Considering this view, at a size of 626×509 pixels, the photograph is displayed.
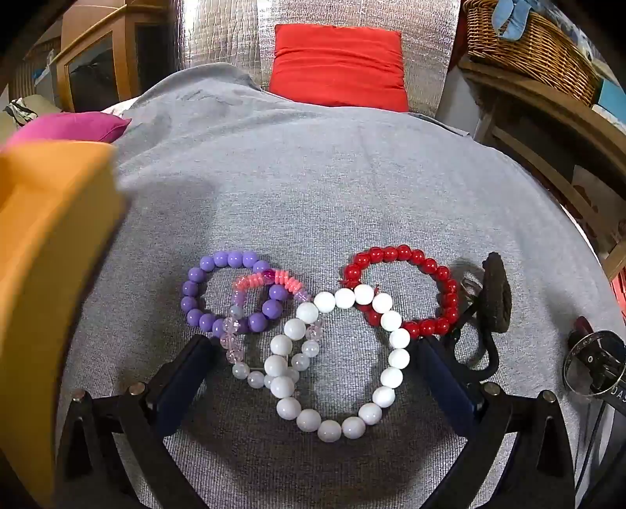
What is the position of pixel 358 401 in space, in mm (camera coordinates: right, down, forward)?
(19, 55, 88)

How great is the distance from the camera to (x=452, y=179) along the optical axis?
0.221 metres

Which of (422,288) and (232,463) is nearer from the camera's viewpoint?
(232,463)

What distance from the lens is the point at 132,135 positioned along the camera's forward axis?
0.248 meters

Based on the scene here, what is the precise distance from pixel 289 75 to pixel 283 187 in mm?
560

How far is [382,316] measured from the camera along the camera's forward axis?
0.103 m

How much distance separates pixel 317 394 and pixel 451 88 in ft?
3.493

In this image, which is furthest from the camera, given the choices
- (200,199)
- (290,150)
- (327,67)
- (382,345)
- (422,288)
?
(327,67)

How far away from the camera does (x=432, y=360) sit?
0.084 m

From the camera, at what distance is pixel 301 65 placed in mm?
493

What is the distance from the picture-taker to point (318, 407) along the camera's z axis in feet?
0.283

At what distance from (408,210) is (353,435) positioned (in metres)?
0.154

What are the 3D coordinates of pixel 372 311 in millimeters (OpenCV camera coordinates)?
(28, 20, 109)

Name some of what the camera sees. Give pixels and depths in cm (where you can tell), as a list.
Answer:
- grey cloth (313, 176): 19.5 cm
- red cushion (339, 65): 48.8 cm
- dark hair tie (497, 294)
- wicker basket (528, 43)
- pink cushion (74, 127)
- orange box (47, 274)

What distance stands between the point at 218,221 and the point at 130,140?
279 millimetres

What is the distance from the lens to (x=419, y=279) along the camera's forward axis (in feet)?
0.419

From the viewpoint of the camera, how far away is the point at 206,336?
0.346 ft

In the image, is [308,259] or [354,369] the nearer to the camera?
[354,369]
